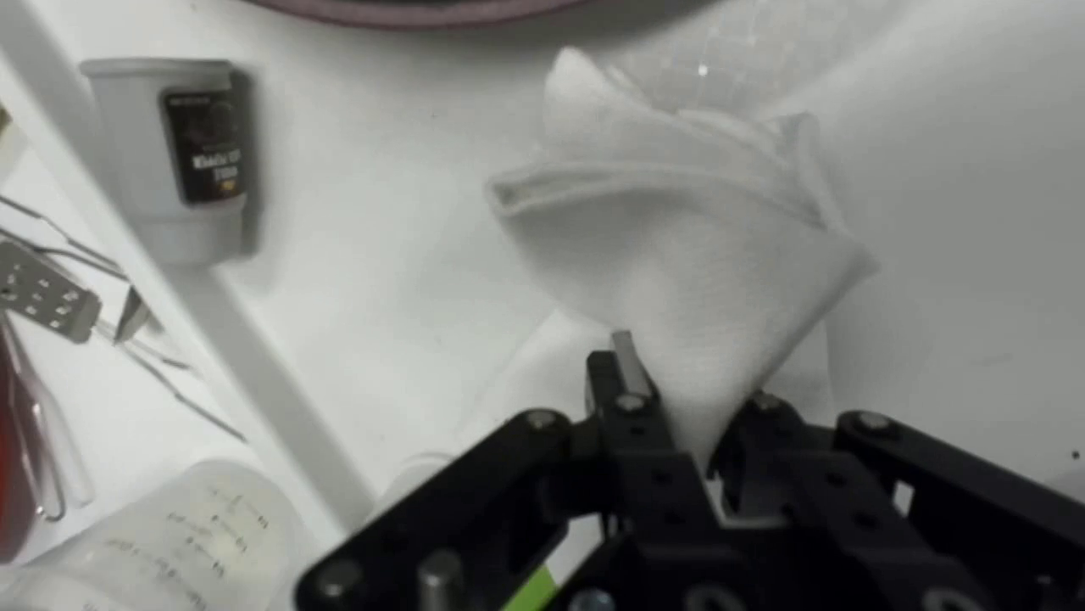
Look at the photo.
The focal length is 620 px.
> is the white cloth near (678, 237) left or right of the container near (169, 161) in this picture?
Right
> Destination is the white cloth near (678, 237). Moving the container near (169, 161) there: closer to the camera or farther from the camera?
Closer
